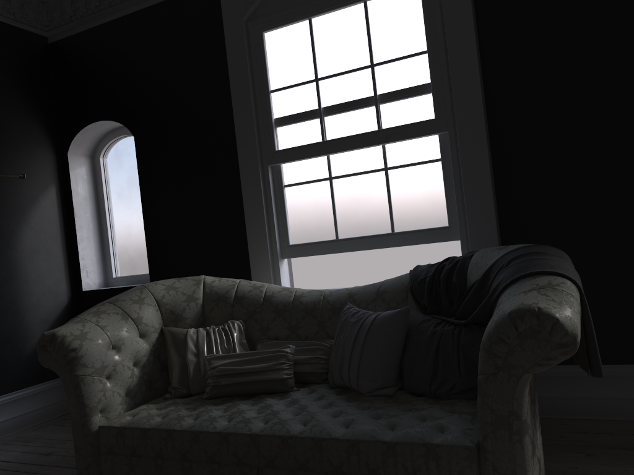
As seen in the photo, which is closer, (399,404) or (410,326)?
(399,404)

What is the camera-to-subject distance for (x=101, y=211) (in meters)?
5.45

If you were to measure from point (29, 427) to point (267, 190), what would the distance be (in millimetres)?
2857

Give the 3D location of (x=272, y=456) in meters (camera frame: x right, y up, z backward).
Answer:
(-0.20, -0.93, -2.45)

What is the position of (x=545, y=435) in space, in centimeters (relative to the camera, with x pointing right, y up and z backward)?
(133, -109, -319)

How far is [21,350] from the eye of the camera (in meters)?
4.67

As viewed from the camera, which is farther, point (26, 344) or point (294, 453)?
point (26, 344)

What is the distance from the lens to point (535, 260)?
2.38 meters

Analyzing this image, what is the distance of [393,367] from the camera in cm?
282

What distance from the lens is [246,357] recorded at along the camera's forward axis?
3.17 m

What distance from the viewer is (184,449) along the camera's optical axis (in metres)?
2.67

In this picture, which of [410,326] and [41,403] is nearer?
[410,326]

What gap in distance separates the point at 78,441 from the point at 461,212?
104 inches

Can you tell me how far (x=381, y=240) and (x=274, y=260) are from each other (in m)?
0.85

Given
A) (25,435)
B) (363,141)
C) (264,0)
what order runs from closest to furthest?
(363,141) < (264,0) < (25,435)

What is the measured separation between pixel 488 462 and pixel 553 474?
884 mm

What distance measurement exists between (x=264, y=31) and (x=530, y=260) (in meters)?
2.76

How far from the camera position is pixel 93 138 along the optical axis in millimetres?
5330

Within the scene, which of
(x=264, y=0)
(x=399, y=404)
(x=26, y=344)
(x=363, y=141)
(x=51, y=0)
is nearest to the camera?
(x=399, y=404)

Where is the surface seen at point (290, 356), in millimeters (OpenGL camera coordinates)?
(-150, -619, -3139)

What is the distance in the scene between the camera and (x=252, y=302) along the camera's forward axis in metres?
3.61

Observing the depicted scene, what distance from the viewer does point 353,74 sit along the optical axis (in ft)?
12.7

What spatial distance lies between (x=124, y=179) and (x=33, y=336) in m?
1.66
